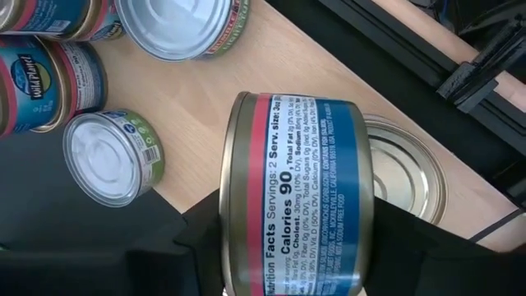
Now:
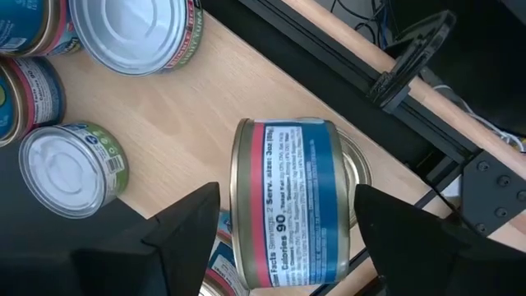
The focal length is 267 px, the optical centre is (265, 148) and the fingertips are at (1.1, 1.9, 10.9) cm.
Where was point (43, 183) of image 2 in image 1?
[84, 170]
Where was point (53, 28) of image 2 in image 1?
[95, 10]
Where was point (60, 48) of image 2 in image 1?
[102, 32]
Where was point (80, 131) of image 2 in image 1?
[119, 119]
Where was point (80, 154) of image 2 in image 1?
[118, 143]
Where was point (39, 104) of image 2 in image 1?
[82, 90]
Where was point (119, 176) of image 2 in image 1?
[155, 167]
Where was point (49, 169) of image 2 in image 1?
[89, 157]
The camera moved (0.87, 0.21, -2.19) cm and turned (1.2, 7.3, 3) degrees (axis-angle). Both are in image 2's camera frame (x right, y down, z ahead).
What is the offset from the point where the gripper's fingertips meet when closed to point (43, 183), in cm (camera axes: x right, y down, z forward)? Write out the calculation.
In image 1: (84, 170)
Lens distortion: small, but the shift is too small to rely on once the turn is undone
Estimated depth ≈ 23.7 cm
Right of the camera ≈ -20.0 cm
Down from the camera ≈ 3.2 cm
Offset = (right, down, depth) - fingertips = (-20.0, 3.2, 23.7) - (1.1, 1.9, 10.9) = (-21.1, 1.3, 12.8) cm
Between the fingers? no
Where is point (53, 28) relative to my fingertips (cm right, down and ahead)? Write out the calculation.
In image 1: (95, 10)
Lens distortion: small, but the shift is too small to rely on once the turn is undone
Estimated depth ≈ 18.2 cm
Right of the camera ≈ -14.7 cm
Down from the camera ≈ -8.3 cm
Offset = (right, down, depth) - fingertips = (-14.7, -8.3, 18.2) - (1.1, 1.9, 10.9) = (-15.8, -10.2, 7.3) cm
Between the fingers? no
